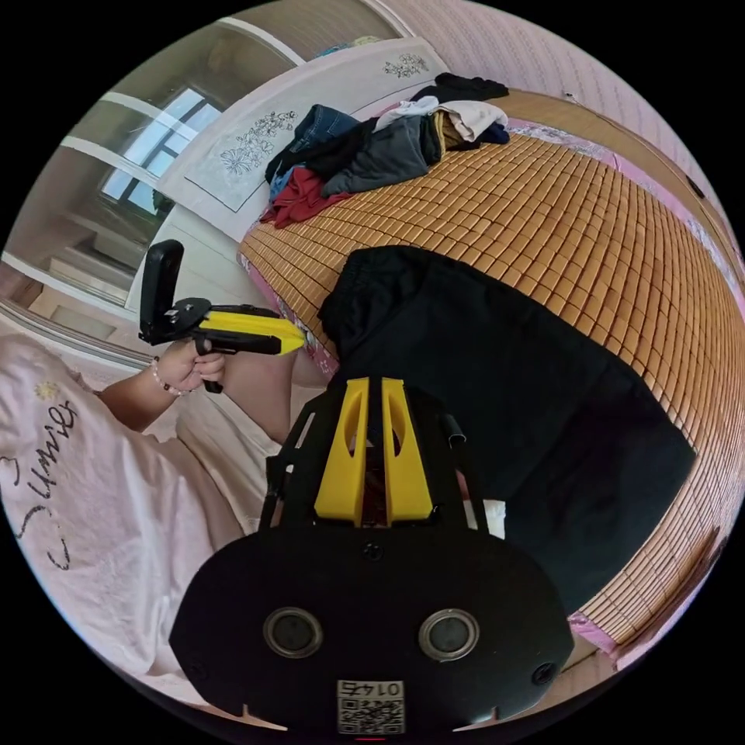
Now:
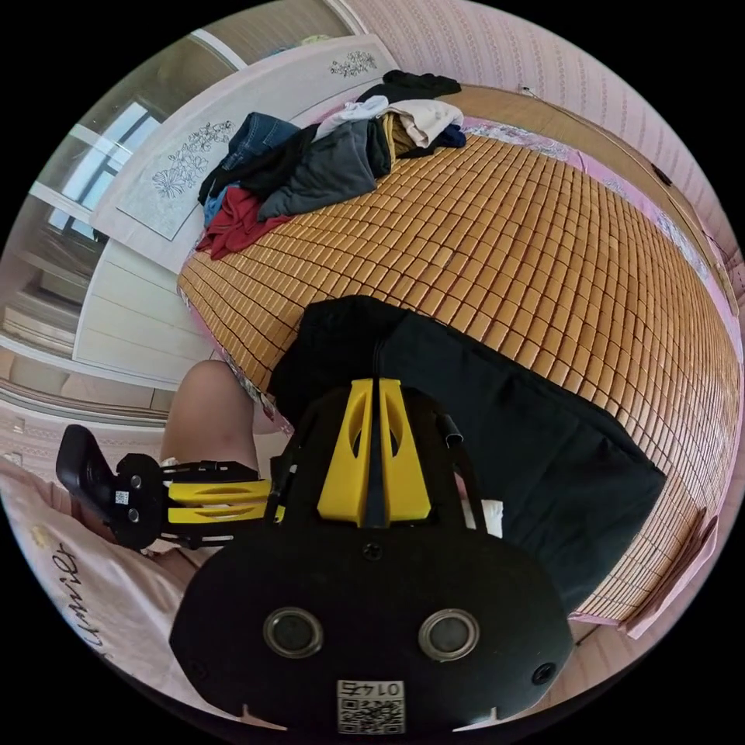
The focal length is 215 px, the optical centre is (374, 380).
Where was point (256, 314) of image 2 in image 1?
[313, 268]
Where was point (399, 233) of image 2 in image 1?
[445, 208]
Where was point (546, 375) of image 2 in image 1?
[573, 323]
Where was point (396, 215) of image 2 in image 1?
[444, 194]
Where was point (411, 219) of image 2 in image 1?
[457, 197]
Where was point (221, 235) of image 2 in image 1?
[286, 207]
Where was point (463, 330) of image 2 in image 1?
[497, 278]
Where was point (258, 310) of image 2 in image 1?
[316, 265]
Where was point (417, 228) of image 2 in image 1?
[461, 204]
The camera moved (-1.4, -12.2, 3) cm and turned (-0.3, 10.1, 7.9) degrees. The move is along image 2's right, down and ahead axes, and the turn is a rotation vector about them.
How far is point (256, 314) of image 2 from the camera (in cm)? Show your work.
Match in image 1: (313, 268)
Lens distortion: too large to triangulate
Estimated depth ≈ 47.5 cm
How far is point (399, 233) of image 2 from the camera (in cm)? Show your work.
Match in image 1: (445, 208)
Lens distortion: too large to triangulate
Estimated depth ≈ 39.4 cm
